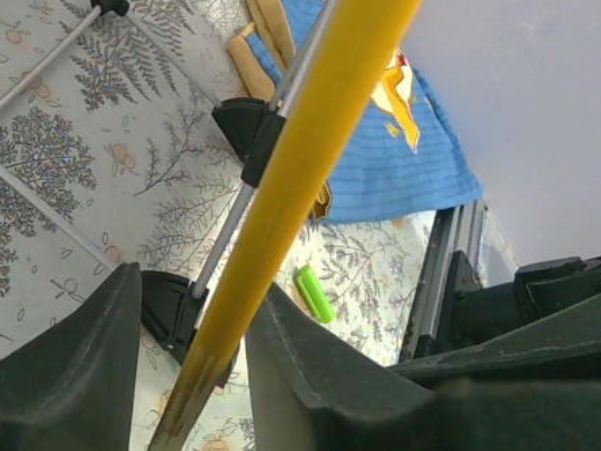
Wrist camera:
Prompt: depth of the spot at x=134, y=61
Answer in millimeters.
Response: 339

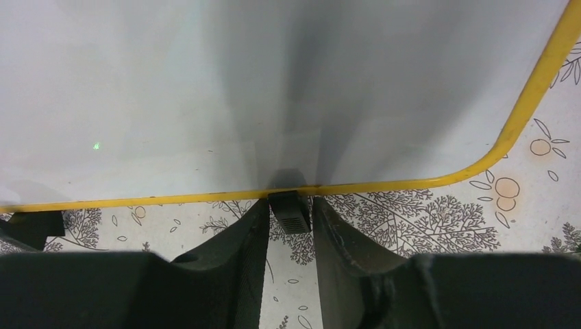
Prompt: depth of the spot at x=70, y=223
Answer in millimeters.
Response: 190

